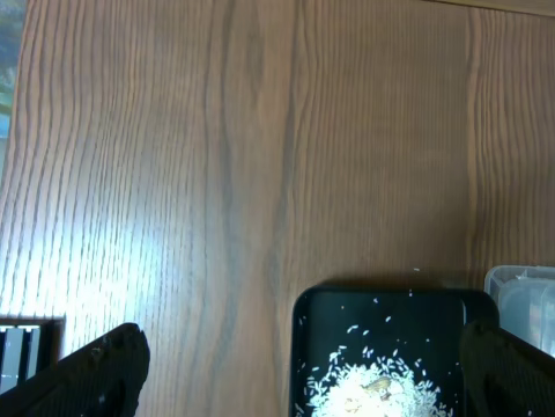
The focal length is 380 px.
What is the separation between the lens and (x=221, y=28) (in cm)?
38.4

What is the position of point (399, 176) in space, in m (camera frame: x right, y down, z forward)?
(0.125, -0.033, 0.378)

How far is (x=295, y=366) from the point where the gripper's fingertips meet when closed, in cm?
27.9

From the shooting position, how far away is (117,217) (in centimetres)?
35.9

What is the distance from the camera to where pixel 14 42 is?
61.1 cm

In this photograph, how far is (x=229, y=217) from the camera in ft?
1.195

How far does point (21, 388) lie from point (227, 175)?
0.310m

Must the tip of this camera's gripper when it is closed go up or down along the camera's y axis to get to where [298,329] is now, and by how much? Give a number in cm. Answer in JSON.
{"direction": "down", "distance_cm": 8.0}

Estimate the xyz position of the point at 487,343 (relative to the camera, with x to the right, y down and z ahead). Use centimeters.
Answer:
(4.6, 3.0, 7.9)

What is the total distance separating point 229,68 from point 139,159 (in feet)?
0.412

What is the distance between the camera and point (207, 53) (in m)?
0.380

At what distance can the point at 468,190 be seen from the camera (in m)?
0.381

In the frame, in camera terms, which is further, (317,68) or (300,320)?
(317,68)

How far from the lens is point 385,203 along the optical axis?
1.228 feet

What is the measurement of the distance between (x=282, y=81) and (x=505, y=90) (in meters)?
0.245

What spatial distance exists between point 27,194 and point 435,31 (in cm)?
44.1

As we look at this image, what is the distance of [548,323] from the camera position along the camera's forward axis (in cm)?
31.0

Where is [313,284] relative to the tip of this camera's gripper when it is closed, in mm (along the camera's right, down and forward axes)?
(30, 39, 267)

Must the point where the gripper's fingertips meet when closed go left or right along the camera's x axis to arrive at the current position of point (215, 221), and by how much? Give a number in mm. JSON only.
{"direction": "left", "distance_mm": 64}

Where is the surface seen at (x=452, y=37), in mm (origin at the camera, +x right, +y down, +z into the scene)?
(192, -187, 398)

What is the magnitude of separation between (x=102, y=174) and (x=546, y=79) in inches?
18.90

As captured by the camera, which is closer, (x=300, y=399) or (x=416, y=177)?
(x=300, y=399)

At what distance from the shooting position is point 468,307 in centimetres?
35.9

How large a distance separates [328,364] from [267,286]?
0.307 ft
